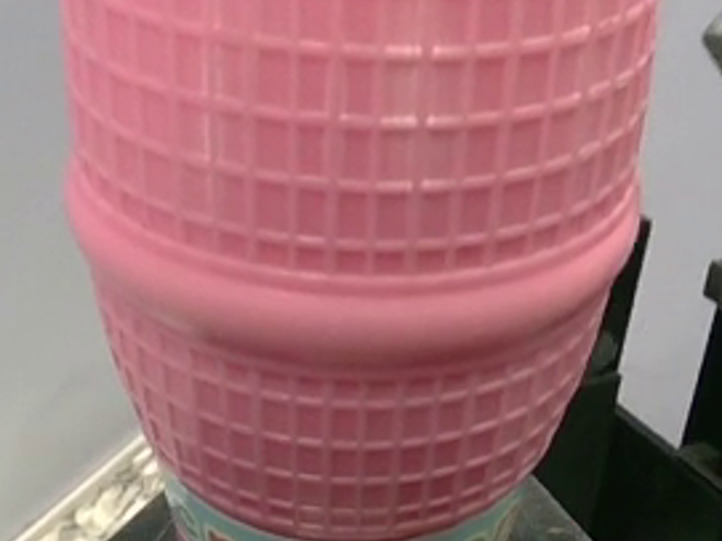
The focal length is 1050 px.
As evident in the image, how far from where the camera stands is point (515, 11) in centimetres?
6.4

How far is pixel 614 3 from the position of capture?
6.8 centimetres

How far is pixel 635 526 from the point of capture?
0.24 m

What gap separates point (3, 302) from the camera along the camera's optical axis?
522 millimetres

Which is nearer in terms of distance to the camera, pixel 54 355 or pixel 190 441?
pixel 190 441

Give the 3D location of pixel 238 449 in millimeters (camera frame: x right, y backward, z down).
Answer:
(-9, -81, 14)

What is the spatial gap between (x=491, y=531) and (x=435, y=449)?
0.062ft

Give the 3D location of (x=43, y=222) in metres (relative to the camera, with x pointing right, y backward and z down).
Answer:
(-0.157, -0.528, -0.023)

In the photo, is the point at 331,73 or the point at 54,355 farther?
the point at 54,355

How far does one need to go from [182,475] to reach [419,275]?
3.2 cm

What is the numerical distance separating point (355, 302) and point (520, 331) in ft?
0.04

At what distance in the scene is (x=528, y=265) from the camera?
0.236 ft

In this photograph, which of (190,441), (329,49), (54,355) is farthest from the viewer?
(54,355)

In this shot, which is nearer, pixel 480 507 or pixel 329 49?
pixel 329 49

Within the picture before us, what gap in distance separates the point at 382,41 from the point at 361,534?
42mm

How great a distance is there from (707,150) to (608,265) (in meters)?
0.47

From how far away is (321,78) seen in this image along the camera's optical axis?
64mm

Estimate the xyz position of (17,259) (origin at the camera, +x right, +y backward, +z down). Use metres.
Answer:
(-0.168, -0.522, -0.004)

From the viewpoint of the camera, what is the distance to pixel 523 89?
0.07 metres

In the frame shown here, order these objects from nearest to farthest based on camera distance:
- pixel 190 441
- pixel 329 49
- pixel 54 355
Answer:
pixel 329 49 < pixel 190 441 < pixel 54 355

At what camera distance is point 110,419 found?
62.9cm

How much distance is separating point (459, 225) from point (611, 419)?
176mm

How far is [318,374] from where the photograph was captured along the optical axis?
74 millimetres
